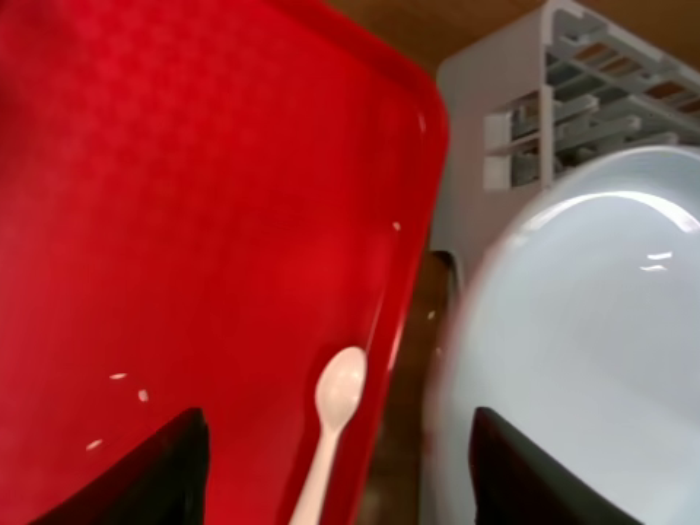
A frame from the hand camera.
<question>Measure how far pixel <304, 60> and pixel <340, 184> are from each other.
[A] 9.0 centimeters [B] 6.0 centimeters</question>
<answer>[A]</answer>
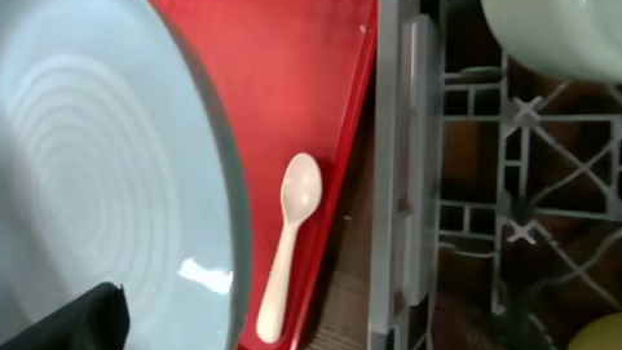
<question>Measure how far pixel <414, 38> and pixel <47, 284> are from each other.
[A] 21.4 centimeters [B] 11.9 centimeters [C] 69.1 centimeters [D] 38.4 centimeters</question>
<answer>[A]</answer>
